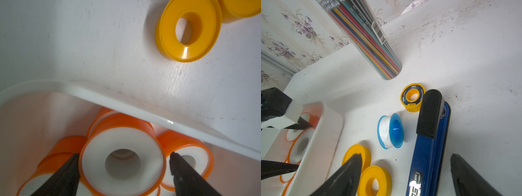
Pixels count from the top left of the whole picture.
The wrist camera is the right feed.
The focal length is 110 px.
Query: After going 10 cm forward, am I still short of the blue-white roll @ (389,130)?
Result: No
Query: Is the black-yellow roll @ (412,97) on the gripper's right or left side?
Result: Right
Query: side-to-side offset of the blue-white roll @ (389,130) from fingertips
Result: Left 2.2 cm
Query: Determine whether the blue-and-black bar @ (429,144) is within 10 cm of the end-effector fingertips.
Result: Yes
